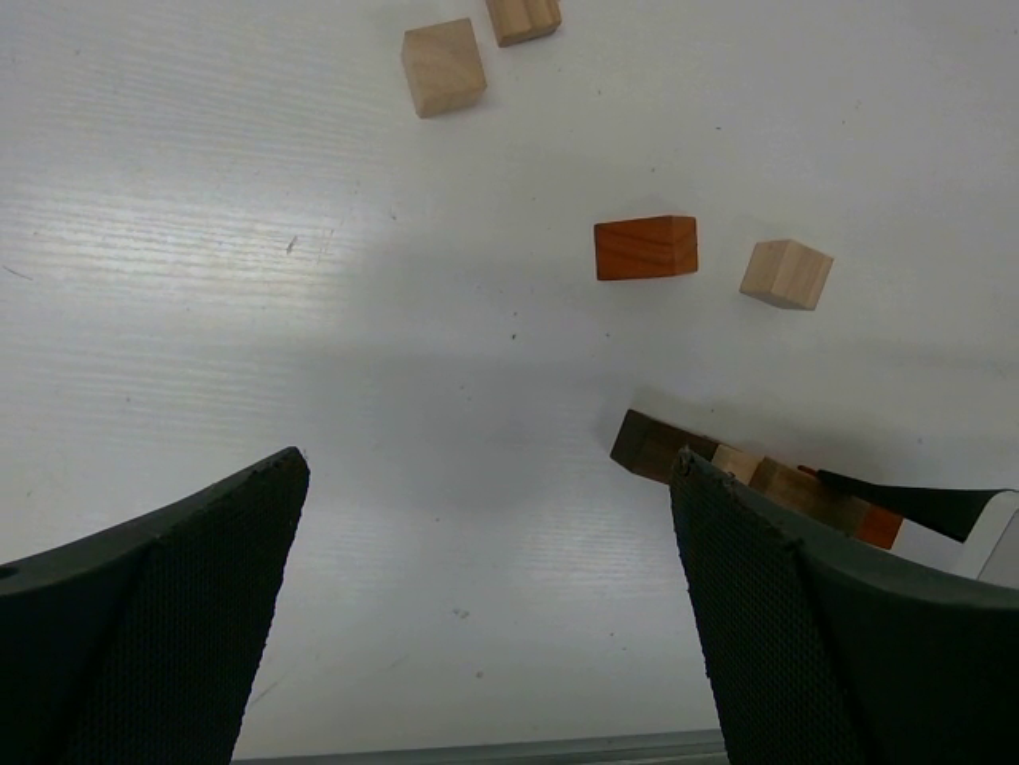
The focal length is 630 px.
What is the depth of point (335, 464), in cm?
31.5
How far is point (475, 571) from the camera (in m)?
0.342
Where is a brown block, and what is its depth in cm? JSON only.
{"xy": [440, 56], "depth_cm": 26.8}
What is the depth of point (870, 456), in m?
0.389
